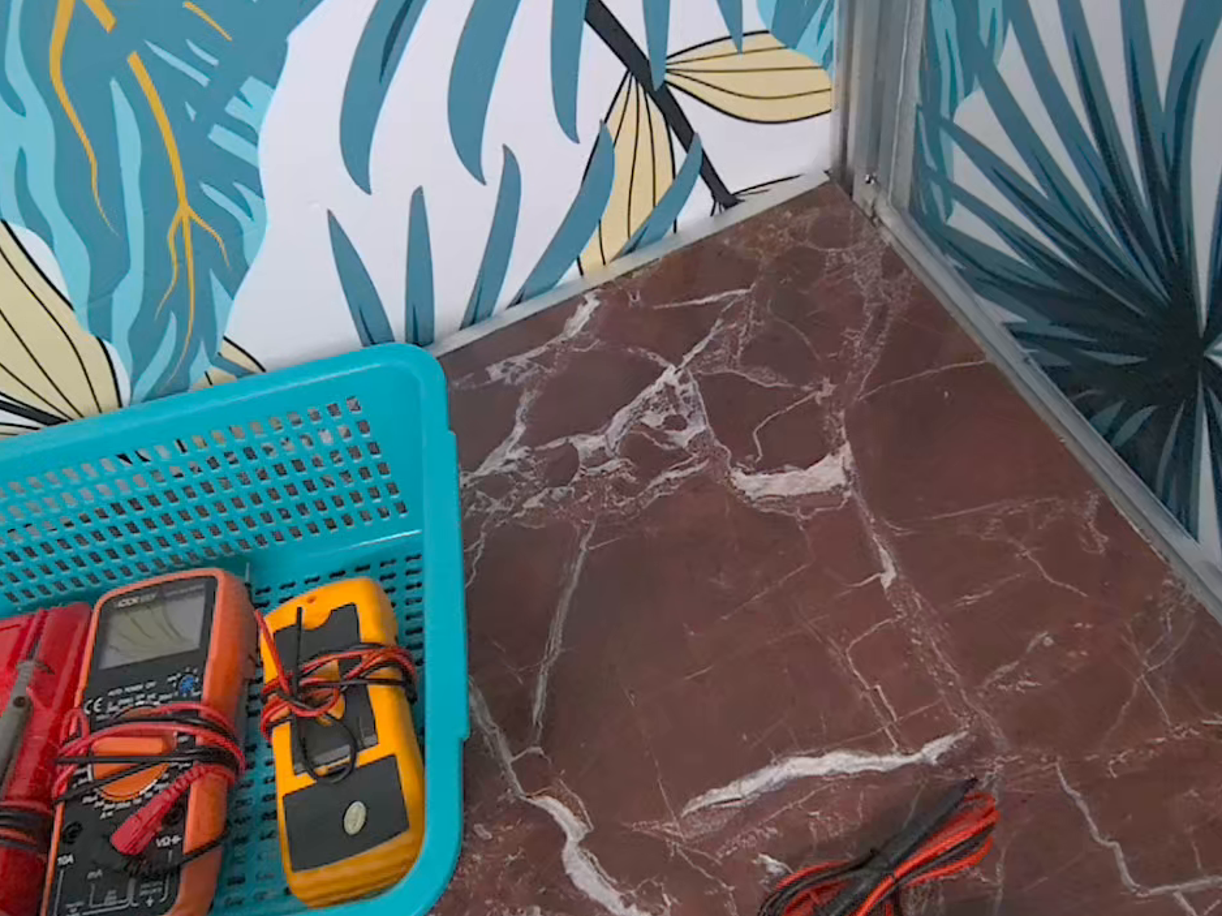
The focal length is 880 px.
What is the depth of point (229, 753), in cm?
42.3
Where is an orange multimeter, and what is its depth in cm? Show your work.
Pixel: (151, 752)
Opposite edges: (63, 748), (240, 771)
Apparent span = √((240 − 63)² + (771 − 748)²) = 178 px
Physical span ≈ 8.5 cm
Depth = focal length × physical span / apparent span = 880 × 8.5 / 178 = 42.0 cm
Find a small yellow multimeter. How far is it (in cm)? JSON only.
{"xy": [334, 665], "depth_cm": 42.6}
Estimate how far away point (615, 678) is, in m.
0.443
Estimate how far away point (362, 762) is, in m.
0.402
